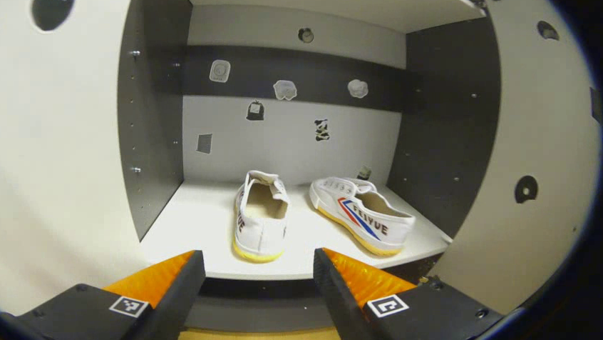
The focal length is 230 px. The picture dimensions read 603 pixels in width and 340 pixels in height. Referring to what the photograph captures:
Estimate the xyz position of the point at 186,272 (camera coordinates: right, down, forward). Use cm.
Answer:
(-6.1, 6.9, 10.7)

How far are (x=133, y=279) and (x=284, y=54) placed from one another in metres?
0.450

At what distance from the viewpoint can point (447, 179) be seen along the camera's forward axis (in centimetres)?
34.3

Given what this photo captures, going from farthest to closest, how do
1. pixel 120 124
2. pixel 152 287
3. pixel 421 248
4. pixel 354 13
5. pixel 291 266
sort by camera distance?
pixel 354 13 > pixel 421 248 > pixel 291 266 > pixel 120 124 > pixel 152 287

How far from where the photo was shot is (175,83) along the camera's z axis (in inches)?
12.81

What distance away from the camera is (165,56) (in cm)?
25.4

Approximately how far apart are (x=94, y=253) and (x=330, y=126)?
1.504ft

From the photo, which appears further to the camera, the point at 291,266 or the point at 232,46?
the point at 232,46

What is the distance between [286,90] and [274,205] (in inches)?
9.78

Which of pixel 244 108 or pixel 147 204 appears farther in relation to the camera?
pixel 244 108

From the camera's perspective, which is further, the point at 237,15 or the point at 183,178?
the point at 183,178

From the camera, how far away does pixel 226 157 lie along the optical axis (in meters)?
0.451

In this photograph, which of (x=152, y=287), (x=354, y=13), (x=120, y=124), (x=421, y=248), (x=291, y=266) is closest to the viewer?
(x=152, y=287)

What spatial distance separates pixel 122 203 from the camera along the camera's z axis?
177mm

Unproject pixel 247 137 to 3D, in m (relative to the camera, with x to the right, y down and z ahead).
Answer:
(-0.107, -0.074, 0.443)

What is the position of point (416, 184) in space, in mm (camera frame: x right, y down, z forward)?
(240, 40, 430)

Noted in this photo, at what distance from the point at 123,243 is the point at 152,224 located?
108 millimetres

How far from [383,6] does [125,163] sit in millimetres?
495

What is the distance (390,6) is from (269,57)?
26.9 cm

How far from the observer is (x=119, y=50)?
0.124 meters

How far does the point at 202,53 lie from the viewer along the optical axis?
35.4 cm

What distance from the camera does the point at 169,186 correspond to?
35.3cm

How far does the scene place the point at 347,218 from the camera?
0.337 m
